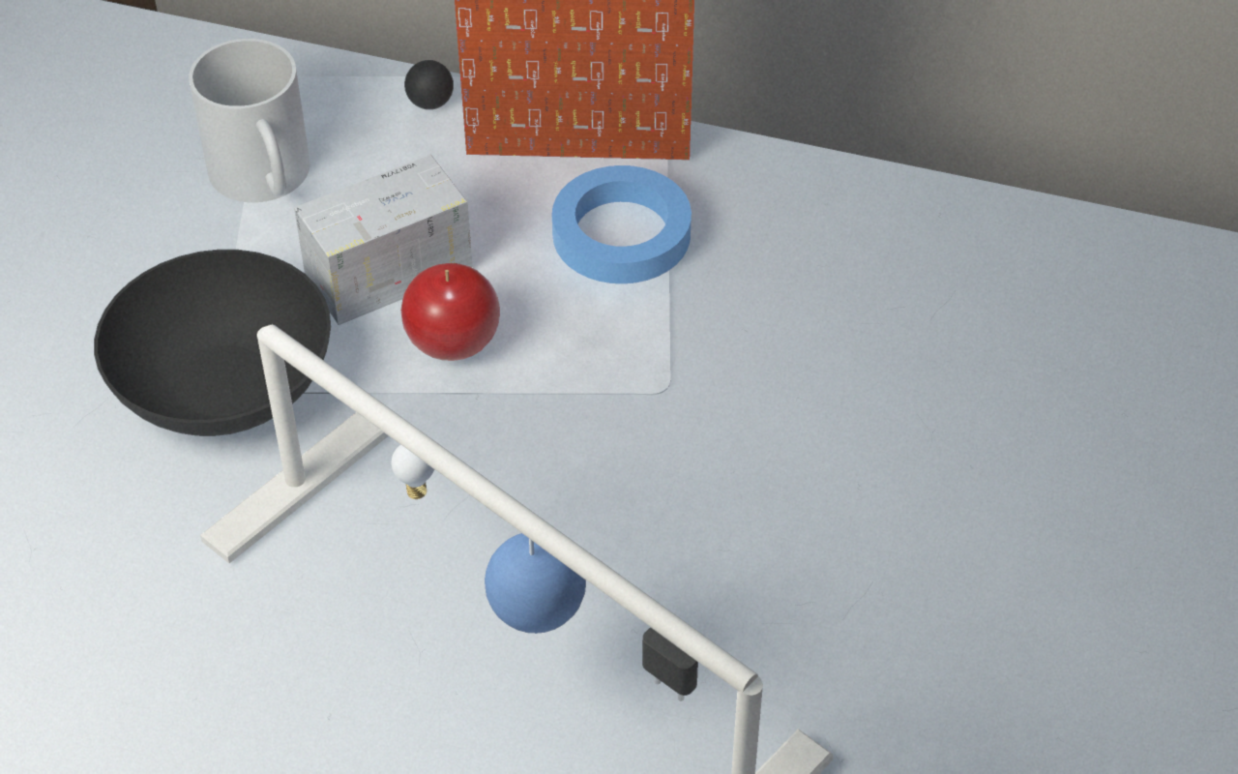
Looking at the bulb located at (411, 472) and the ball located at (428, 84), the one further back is the ball.
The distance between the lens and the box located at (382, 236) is 5.4 ft.
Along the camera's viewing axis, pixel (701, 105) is 7.3 ft out.
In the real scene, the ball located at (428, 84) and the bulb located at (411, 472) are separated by 1.7 ft, point to point.
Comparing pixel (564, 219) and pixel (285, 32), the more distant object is pixel (285, 32).
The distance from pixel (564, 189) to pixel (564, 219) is 0.1 ft.
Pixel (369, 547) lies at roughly 5.1 ft from the camera.
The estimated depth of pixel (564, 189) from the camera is 5.8 ft.
